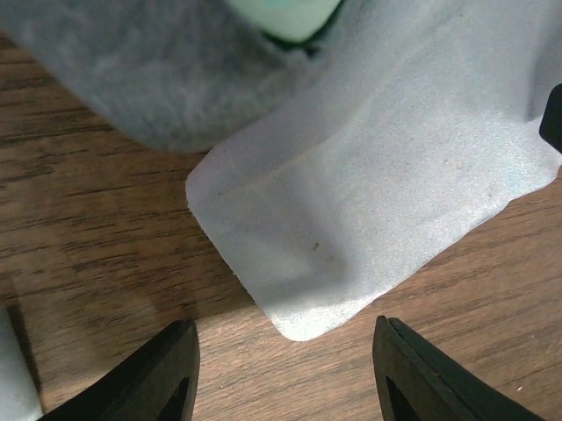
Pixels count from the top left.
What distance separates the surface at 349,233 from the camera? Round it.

10 cm

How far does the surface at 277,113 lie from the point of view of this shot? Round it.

9 cm

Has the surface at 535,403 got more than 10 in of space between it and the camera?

no

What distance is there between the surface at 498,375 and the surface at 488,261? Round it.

6 cm

